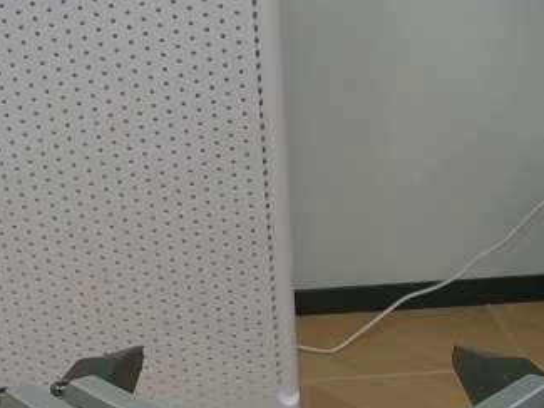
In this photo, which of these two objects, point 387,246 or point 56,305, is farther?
point 387,246

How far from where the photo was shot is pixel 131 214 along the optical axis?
78.5cm

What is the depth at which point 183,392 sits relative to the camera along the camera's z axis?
867 millimetres

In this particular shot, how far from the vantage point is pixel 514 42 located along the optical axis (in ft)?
3.985

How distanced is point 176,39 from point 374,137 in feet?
2.068

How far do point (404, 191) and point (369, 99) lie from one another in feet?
0.658

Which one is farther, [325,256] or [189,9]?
[325,256]

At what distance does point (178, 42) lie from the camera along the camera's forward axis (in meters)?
0.721

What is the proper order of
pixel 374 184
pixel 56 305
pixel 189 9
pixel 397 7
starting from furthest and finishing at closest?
pixel 374 184, pixel 397 7, pixel 56 305, pixel 189 9

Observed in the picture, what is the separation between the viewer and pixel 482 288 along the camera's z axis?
1.377 metres

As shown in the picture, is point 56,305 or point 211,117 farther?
point 56,305

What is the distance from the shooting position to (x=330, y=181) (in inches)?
51.15

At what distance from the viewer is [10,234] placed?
790mm

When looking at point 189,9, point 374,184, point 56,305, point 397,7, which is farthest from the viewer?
point 374,184

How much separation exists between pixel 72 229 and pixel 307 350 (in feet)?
1.974

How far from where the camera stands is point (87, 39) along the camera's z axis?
71.7 cm

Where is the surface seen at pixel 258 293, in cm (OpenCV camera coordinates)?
(-1.7, 11.3, 82.4)

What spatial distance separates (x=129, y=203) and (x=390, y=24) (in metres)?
0.657

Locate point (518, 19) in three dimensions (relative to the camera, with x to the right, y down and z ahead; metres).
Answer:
(0.449, -0.338, 1.201)

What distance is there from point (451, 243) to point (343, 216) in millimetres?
230

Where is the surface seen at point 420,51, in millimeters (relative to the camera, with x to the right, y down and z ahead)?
(275, -283, 1217)

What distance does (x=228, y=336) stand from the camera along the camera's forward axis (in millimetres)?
842

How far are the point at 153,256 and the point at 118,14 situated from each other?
287 mm
